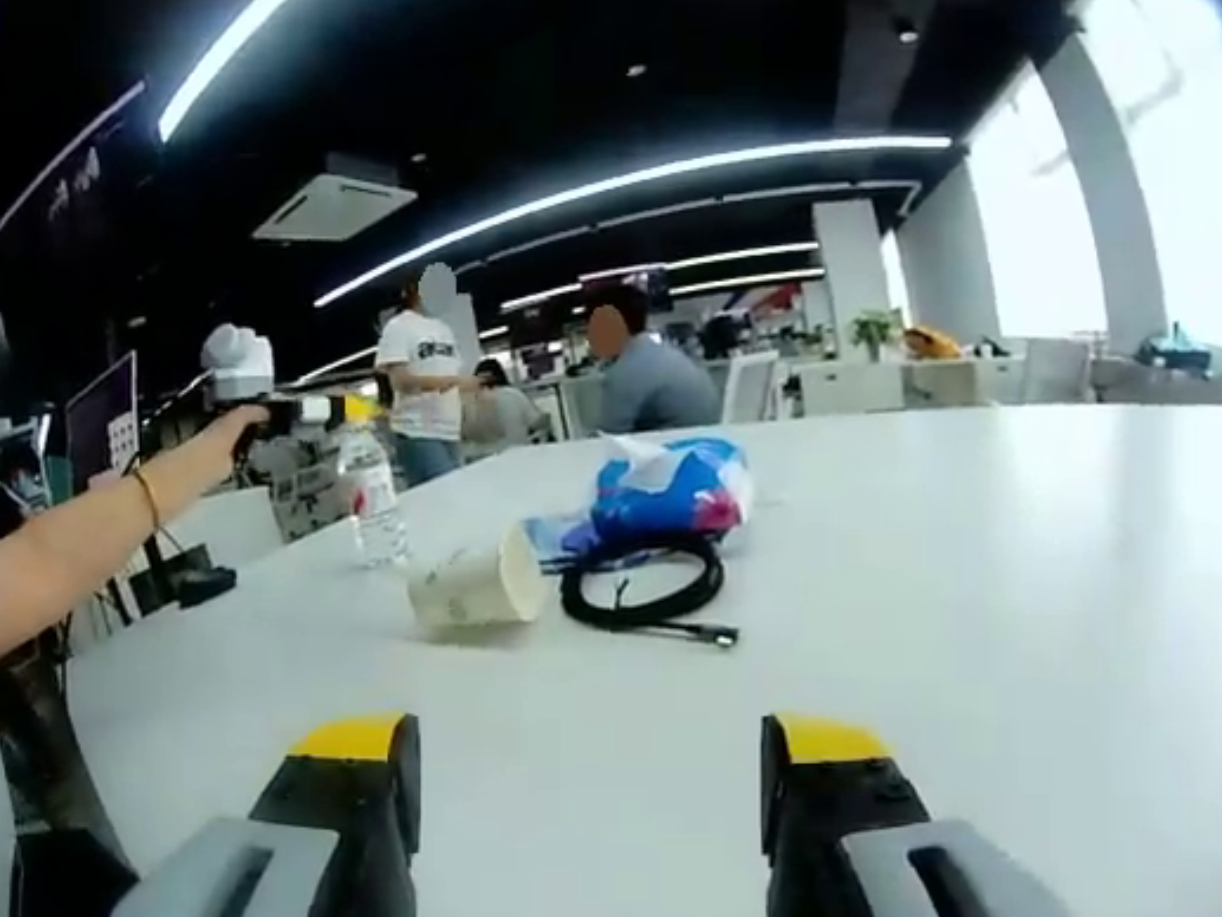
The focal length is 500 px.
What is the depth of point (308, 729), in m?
0.254
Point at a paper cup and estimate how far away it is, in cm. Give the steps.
Location: (483, 584)
Edges: (461, 552), (493, 625)
Apparent size = √((493 - 461)² + (625 - 552)²) = 80 px
Actual size ≈ 5.5 cm
Distance from the camera = focal length · actual size / apparent size = 500 · 5.5 / 80 = 34.4 cm
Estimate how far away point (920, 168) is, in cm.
345.8
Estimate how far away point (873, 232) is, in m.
4.511
